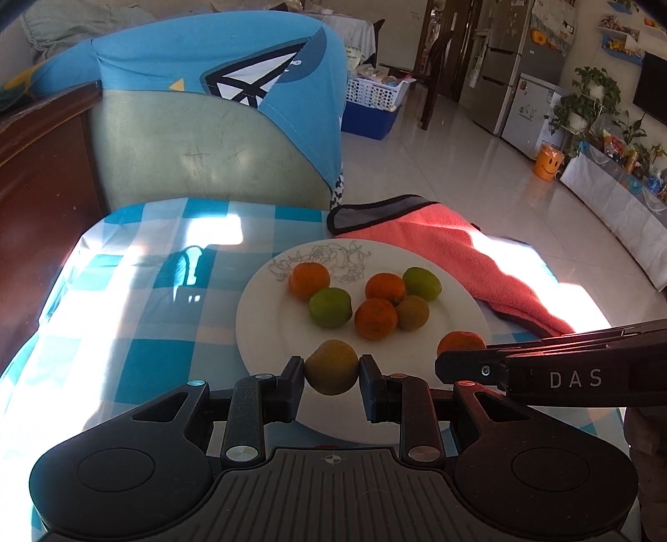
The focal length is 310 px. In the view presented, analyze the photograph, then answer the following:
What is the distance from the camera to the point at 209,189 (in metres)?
0.350

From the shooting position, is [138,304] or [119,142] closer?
[138,304]

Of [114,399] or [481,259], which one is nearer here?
[114,399]

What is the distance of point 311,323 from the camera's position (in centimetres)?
24.1

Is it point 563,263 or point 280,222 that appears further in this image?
point 563,263

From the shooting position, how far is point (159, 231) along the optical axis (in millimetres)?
312

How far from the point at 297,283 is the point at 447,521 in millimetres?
214

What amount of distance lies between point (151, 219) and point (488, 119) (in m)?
3.276

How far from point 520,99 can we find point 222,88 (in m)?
2.942

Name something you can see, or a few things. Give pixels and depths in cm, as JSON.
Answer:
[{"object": "yellow-green fruit", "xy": [332, 367], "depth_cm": 13.8}]

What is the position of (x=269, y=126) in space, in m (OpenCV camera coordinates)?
(-0.071, -0.176, 0.304)

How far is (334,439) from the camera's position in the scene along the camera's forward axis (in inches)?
7.10

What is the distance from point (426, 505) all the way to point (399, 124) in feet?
7.655

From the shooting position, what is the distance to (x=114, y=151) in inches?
11.40

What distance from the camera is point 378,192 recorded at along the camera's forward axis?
1.153 m

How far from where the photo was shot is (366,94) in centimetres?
144.4

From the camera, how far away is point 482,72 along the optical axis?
2471 millimetres

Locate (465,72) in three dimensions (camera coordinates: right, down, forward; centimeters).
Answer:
(177.3, -291.4, 319.1)
